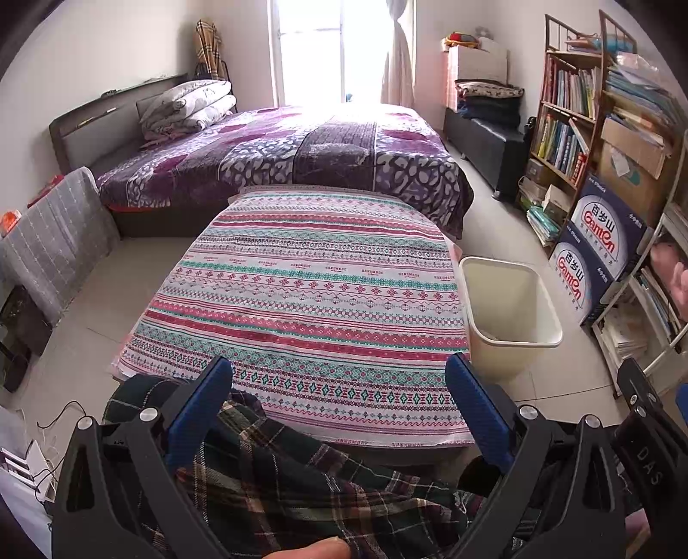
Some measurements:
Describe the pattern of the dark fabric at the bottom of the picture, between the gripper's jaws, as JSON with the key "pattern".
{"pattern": "plaid"}
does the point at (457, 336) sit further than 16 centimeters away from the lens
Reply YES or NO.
YES
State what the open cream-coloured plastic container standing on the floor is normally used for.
Holding rubbish or storing items
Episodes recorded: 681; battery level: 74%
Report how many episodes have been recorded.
681 episodes
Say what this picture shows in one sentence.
A robot gripper's view of a bright bedroom with a bed by the window, a surface covered in patterned cloth, an open bin and shelves of books.
